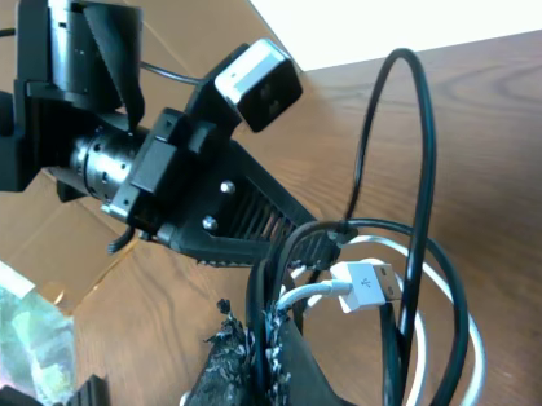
Prompt: camera to the spot at pixel [427, 57] distance pls
Measure in inches. Number only.
Response: 26.5

Prompt: camera to the spot at pixel [331, 210] distance pls
Measure in inches. Number only.
Response: 21.6

Prompt: camera to the spot at pixel [203, 71] distance pls
Measure in inches. Number only.
Response: 36.6

Prompt: camera to the spot at pixel [89, 114] distance pls
Measure in inches. Number only.
Response: 9.7

Prompt: camera to the spot at pixel [20, 278] distance pls
Measure in inches. Number only.
Response: 34.1

Prompt: camera to the spot at pixel [347, 166] distance pls
Measure in inches. Number only.
Response: 23.7

